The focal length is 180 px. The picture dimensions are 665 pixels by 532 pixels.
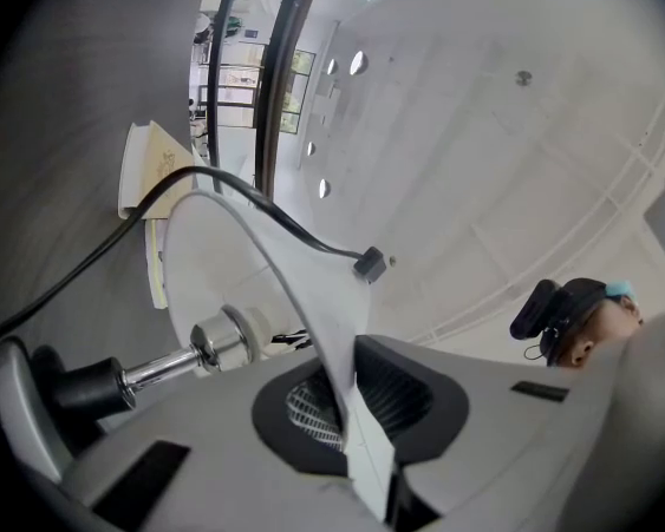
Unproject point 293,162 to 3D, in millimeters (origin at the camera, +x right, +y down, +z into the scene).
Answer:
(-1592, -4108, 6326)

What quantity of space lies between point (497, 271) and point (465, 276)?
0.493 m

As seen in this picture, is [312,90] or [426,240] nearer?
[426,240]

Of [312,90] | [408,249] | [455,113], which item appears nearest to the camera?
[455,113]

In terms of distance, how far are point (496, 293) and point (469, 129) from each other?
2435 millimetres

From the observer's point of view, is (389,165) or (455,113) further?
(389,165)

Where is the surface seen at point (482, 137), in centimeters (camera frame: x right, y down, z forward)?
(212.1, -179.6, 165.2)

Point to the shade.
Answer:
(255, 257)

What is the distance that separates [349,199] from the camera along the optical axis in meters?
4.923

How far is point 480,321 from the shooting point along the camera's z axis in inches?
80.97

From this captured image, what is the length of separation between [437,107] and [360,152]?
2.452 m

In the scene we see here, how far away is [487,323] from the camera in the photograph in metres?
1.954

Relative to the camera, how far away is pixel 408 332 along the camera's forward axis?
3.415 m

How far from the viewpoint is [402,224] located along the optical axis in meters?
3.388

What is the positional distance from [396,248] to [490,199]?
203.5 centimetres

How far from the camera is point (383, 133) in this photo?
11.202ft

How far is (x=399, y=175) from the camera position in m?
3.236

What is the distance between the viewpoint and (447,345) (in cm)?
257.1
